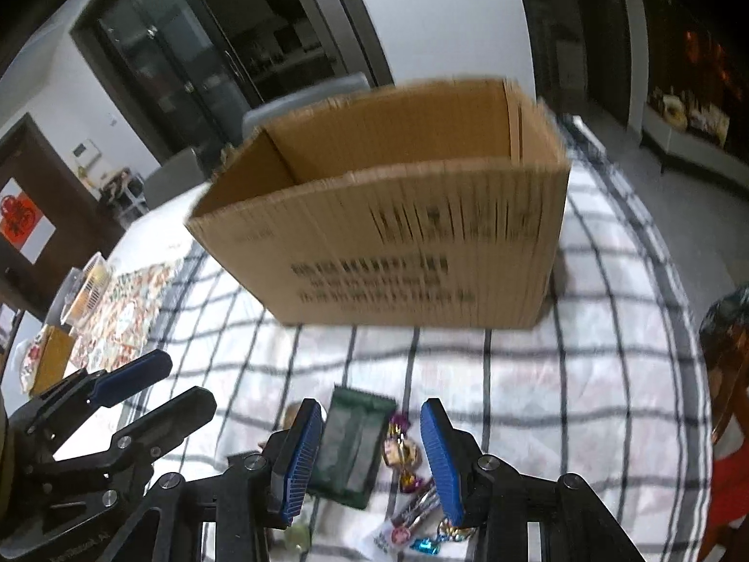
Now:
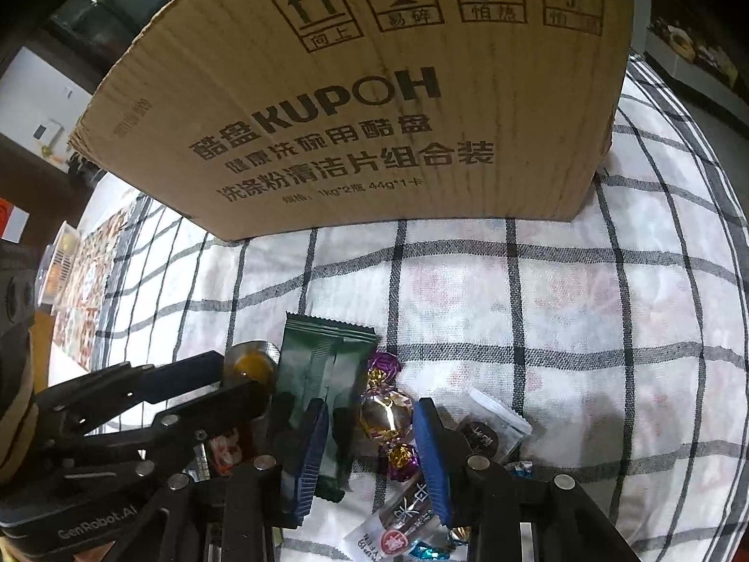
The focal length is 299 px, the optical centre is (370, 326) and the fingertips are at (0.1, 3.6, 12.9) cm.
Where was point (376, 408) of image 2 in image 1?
[392, 447]
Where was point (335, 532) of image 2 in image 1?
[356, 535]
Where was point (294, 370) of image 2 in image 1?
[337, 424]
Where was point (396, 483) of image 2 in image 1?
[403, 497]
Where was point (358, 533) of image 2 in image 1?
[374, 534]
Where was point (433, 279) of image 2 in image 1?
[434, 369]
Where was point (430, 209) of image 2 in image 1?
[435, 323]
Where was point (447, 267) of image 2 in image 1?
[444, 361]
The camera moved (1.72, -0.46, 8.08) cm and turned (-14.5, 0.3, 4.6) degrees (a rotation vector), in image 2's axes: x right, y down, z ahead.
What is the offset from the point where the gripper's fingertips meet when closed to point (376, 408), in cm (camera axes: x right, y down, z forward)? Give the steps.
Same point in image 1: (392, 447)
Lens distortion: too large to triangulate
Estimated depth ≈ 13.1 cm
Right of the camera = (x − centre x) × depth ÷ focal length = (376 − 370) × 13.1 ÷ 299 = 0.3 cm
Down from the camera = (y − centre y) × depth ÷ focal length = (408 − 326) × 13.1 ÷ 299 = 3.6 cm
From the fingertips = (right, down, depth) − fingertips = (0.3, 3.6, 13.1) − (0.1, 3.6, 12.9) = (0.2, 0.0, 0.2) cm
Between the fingers? yes
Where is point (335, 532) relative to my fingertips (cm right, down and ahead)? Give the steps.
Same point in image 1: (356, 535)
Lens distortion: too large to triangulate
Estimated depth ≈ 13.1 cm
Right of the camera ≈ -1.9 cm
Down from the camera ≈ 11.0 cm
From the fingertips = (right, down, depth) − fingertips = (-1.9, 11.0, 13.1) − (0.1, 3.6, 12.9) = (-2.0, 7.4, 0.2) cm
Between the fingers? no
